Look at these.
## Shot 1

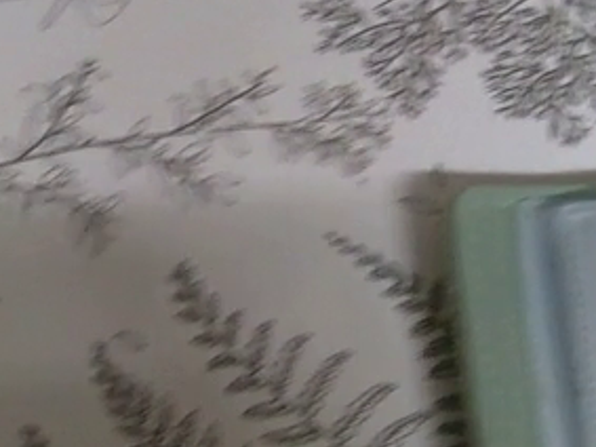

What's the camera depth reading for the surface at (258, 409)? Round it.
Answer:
14 cm.
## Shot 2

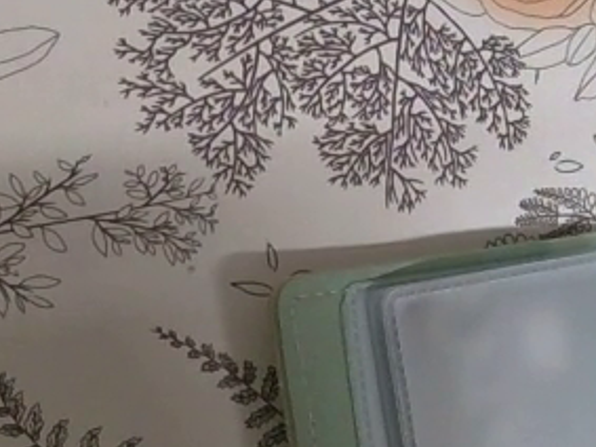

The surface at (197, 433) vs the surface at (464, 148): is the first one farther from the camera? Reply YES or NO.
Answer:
NO.
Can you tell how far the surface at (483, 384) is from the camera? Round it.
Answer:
15 cm.
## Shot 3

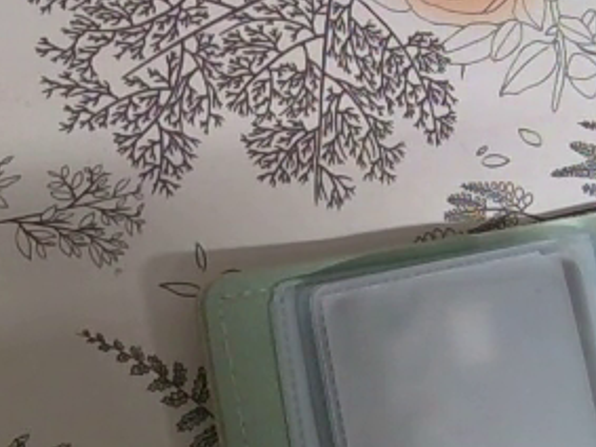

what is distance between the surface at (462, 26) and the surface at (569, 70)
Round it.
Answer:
3 cm.
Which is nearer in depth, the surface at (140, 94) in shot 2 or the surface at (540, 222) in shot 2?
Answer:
The surface at (140, 94) in shot 2.
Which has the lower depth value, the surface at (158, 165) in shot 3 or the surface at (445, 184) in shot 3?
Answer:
The surface at (158, 165) in shot 3.
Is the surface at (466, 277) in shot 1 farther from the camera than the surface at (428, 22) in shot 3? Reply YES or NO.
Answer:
NO.
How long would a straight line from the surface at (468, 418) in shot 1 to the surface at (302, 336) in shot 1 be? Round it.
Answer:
3 cm.
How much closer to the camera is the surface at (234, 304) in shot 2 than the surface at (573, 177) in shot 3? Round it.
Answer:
3 cm.
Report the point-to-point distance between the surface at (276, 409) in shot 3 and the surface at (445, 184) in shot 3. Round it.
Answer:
6 cm.
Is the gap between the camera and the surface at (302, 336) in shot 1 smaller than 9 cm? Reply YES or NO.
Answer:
NO.
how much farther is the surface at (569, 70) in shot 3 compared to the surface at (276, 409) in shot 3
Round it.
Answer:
5 cm.
